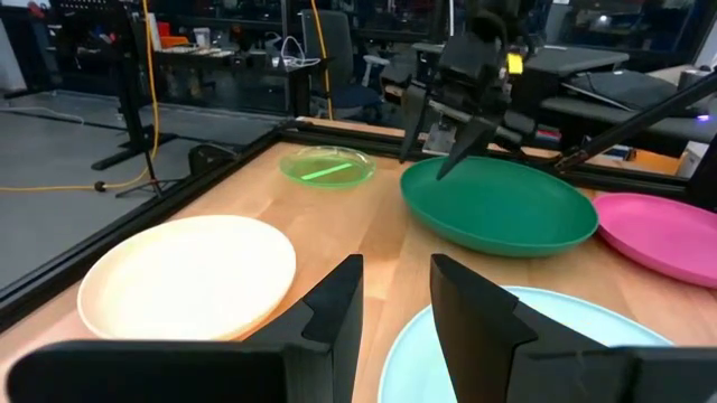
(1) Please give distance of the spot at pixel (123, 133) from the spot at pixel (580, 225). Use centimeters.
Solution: 360.4 cm
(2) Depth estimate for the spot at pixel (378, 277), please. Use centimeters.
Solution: 37.9 cm
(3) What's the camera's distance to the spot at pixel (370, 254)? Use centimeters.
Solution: 41.4 cm
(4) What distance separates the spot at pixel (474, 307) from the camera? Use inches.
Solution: 2.9 in
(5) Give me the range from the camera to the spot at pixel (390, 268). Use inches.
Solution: 15.5 in
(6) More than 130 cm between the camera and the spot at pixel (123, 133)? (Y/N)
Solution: Y
